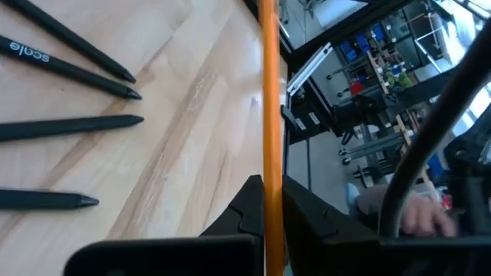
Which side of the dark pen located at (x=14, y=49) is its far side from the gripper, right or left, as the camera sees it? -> Left.
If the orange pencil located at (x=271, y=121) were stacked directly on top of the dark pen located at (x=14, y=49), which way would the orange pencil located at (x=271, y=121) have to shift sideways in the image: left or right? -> Left.
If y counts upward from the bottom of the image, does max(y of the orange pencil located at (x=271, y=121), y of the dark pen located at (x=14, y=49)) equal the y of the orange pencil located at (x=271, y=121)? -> No.
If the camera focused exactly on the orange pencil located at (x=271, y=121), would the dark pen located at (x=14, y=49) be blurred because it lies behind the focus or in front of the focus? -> Behind the focus.
